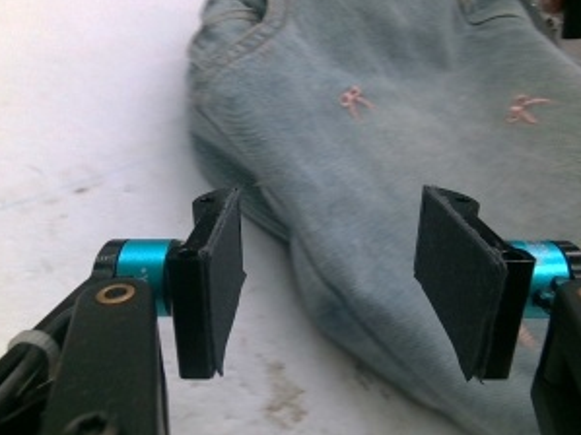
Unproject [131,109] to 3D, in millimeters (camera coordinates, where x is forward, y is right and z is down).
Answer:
(228, -86, -58)

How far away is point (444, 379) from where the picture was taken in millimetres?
145

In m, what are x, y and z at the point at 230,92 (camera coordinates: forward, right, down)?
(0.192, -0.027, -0.057)

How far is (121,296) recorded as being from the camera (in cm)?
7.1

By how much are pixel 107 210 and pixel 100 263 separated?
0.10m

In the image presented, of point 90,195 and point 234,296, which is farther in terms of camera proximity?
point 90,195

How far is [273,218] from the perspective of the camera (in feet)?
0.62

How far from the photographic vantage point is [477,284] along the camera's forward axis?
8.2 centimetres

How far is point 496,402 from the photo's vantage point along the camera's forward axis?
0.442 feet

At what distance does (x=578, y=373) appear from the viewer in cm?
6.3

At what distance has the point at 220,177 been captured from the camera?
0.20 metres

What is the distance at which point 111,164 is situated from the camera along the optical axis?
19.7cm

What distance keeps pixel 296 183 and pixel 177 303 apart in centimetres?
10.8

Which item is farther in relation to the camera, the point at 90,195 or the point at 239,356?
the point at 90,195

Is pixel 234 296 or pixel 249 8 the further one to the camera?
pixel 249 8

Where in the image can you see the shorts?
(426,131)

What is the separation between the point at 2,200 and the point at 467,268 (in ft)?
0.57

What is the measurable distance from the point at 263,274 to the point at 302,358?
0.04 m
